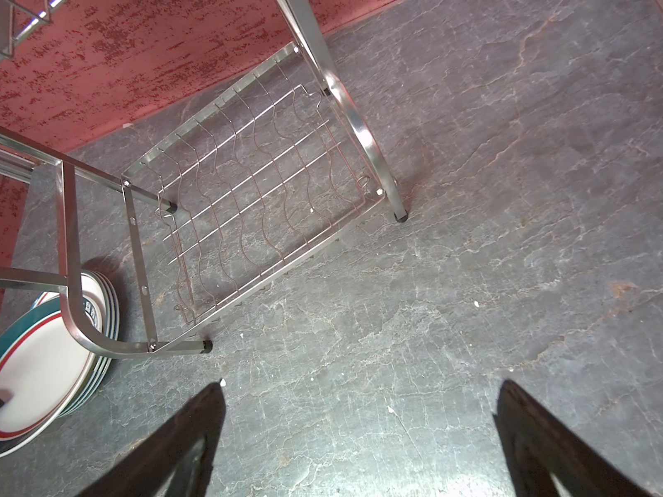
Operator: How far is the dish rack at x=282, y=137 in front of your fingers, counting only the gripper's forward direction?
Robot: 39.5 cm more.
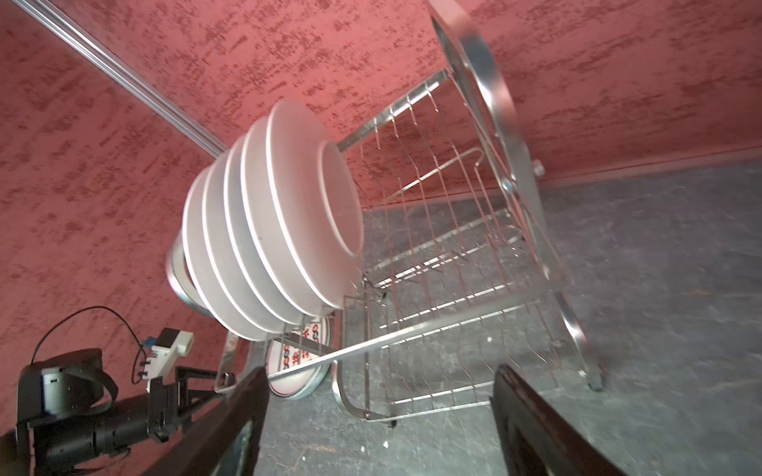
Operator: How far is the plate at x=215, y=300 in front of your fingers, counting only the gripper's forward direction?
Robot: 10.1 cm more.
